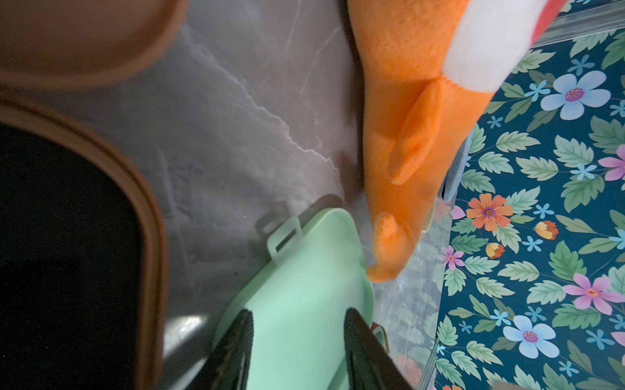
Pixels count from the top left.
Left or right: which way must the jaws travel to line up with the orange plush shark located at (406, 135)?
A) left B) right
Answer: B) right
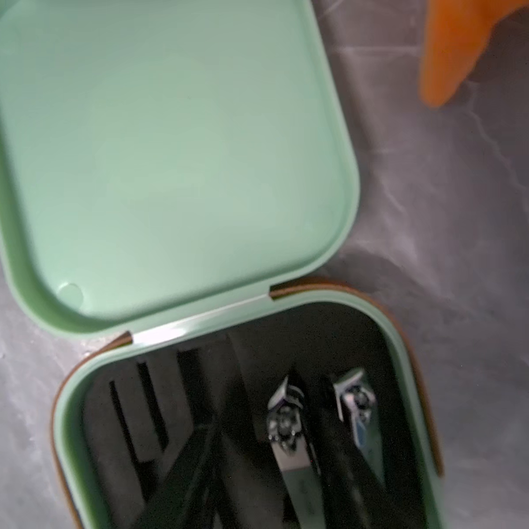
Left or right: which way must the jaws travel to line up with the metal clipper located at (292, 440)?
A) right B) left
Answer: A) right
